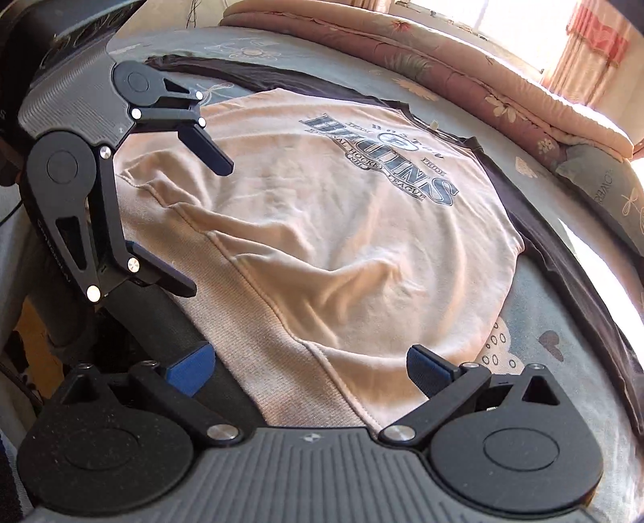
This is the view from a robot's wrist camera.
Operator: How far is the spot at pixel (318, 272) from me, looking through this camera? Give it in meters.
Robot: Depth: 0.201m.
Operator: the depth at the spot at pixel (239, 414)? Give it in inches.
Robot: 6.1in or so.
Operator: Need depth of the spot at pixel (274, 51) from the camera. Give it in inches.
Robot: Around 26.6in.
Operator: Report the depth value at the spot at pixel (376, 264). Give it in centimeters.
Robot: Looks like 21.8cm.
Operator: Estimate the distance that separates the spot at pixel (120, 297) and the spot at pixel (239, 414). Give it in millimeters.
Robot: They're about 117mm apart.
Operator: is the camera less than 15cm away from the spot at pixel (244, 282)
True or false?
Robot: False.
